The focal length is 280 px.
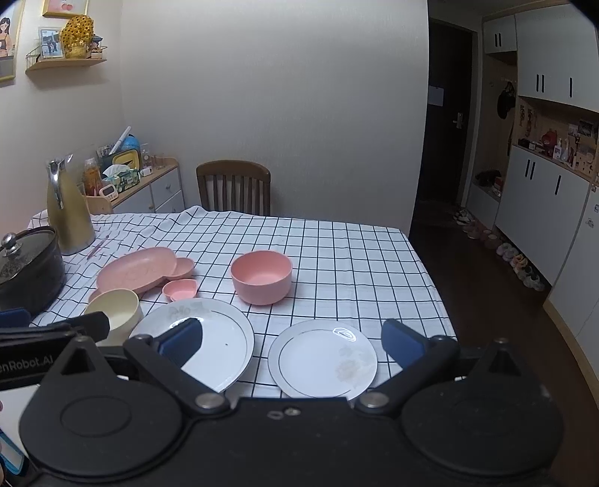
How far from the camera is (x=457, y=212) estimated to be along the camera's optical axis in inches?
104.87

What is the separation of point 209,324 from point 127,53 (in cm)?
159.6

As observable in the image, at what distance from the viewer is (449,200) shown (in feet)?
9.573

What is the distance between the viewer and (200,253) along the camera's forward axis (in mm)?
650

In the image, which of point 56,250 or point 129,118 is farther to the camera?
point 129,118

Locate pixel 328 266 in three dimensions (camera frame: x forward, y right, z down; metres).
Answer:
(0.605, 0.077, 0.026)

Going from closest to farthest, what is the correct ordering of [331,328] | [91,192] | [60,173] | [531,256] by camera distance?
[331,328] < [60,173] < [91,192] < [531,256]

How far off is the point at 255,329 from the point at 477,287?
1889mm

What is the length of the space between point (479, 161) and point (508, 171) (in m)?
0.705

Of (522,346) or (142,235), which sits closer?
(142,235)

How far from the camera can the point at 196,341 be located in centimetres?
12.1

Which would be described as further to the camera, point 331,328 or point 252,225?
point 252,225

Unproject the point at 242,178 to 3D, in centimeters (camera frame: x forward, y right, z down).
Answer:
(137.0, -26.1, -38.4)

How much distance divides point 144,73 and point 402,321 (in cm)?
164.2

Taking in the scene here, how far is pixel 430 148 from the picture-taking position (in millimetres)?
2654

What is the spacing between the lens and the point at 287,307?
0.495m

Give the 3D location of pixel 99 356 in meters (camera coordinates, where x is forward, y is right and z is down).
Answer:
(0.065, -0.058, 0.031)

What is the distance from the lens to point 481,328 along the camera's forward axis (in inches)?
54.24

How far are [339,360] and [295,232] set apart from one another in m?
0.417

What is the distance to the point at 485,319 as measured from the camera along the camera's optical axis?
143.6 cm

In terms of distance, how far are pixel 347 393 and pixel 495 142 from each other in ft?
10.748

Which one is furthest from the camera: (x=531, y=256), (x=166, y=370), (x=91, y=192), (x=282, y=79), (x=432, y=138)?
(x=432, y=138)

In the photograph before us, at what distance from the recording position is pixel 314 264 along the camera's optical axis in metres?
0.613
